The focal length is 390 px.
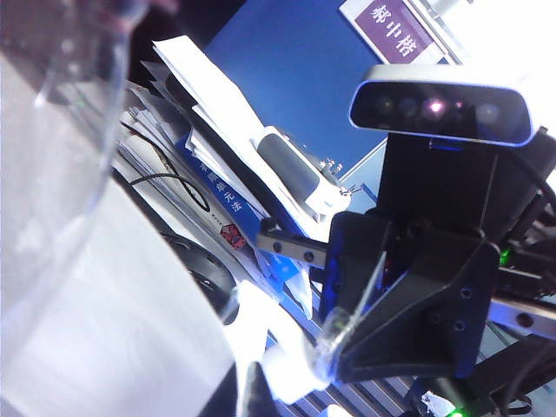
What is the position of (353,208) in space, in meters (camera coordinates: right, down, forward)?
(0.140, -0.001, 0.812)

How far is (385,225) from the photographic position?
0.185 meters

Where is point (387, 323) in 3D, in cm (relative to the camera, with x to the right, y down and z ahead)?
(3.8, 4.2, 14.5)

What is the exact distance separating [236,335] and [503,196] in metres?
0.285

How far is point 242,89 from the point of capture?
69.7cm

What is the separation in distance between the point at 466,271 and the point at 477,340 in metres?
0.031

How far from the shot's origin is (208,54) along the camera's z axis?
0.681m

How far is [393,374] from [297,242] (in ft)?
0.298

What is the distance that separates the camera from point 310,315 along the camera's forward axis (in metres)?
0.562

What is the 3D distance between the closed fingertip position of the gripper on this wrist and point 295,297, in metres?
0.469

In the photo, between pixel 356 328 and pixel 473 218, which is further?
pixel 473 218

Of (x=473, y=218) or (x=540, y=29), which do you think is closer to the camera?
(x=473, y=218)

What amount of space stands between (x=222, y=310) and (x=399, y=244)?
24.7 centimetres

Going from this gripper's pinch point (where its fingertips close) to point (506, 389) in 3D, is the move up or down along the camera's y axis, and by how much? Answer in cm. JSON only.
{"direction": "down", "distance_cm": 14.3}

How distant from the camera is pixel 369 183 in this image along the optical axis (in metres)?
0.795

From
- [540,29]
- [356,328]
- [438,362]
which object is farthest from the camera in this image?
[540,29]

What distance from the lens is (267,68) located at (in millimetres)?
687

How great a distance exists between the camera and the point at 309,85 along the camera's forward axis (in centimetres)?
69.2

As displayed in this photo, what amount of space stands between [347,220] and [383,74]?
6.9cm

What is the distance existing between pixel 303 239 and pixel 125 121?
0.360 metres

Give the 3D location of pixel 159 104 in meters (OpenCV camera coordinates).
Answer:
(-0.166, -0.138, 0.521)

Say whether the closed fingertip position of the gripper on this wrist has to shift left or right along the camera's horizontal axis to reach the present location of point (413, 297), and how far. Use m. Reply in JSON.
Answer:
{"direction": "right", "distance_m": 0.059}

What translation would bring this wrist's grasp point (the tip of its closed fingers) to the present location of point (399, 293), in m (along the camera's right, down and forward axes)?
(0.054, -0.005, 0.062)

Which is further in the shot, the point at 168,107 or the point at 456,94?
the point at 168,107

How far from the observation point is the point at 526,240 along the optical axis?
0.832 ft

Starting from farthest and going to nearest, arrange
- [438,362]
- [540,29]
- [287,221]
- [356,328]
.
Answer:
1. [540,29]
2. [287,221]
3. [438,362]
4. [356,328]

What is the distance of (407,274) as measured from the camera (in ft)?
0.540
